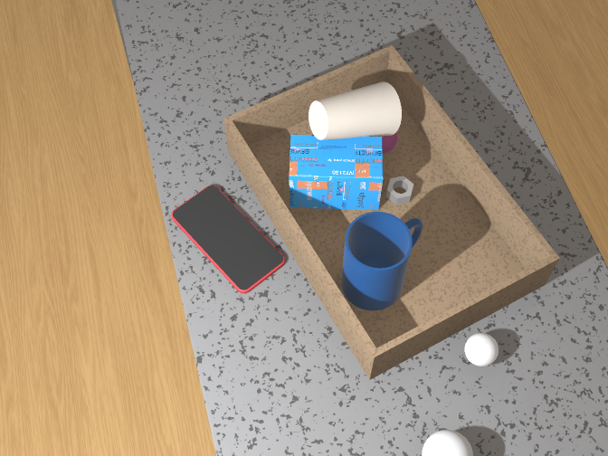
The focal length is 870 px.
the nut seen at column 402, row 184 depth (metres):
1.162
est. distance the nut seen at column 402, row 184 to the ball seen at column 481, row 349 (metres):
0.259
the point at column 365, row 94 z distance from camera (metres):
1.102
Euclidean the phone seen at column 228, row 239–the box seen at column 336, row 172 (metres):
0.166
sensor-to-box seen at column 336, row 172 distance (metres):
1.089
